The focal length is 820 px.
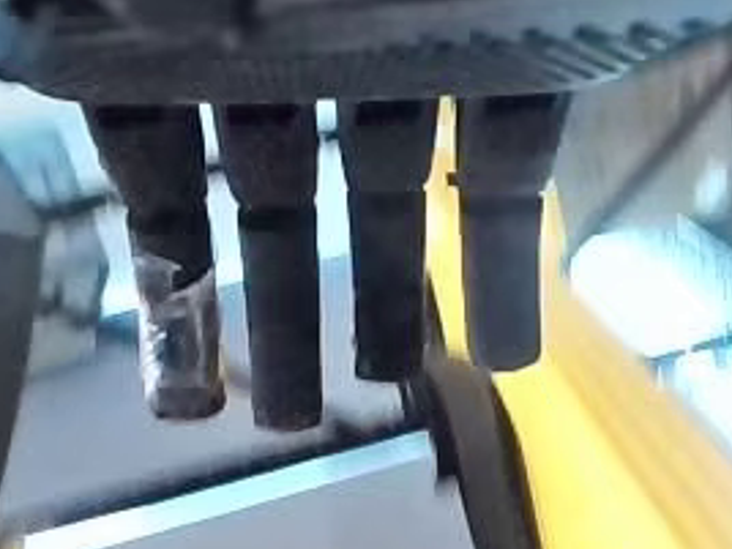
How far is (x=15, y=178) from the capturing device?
84 millimetres

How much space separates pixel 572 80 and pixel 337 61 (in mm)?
23

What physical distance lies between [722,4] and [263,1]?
3.2 cm

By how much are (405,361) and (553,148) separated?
0.055 metres

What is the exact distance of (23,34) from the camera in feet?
0.208

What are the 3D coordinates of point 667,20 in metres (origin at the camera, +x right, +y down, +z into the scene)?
(0.022, -0.018, 0.064)

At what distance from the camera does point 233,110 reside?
4.52 inches

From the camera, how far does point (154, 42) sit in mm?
65

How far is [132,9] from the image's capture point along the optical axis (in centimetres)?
6.0

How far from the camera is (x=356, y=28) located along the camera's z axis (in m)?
0.063

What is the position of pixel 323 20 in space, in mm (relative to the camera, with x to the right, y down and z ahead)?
(-3, -19, 61)

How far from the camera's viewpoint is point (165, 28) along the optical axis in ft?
0.208

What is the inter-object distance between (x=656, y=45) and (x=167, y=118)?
0.070 metres

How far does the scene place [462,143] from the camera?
0.121m

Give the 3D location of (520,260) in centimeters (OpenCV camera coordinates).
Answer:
(2.5, -0.2, 13.9)

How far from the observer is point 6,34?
0.063 m
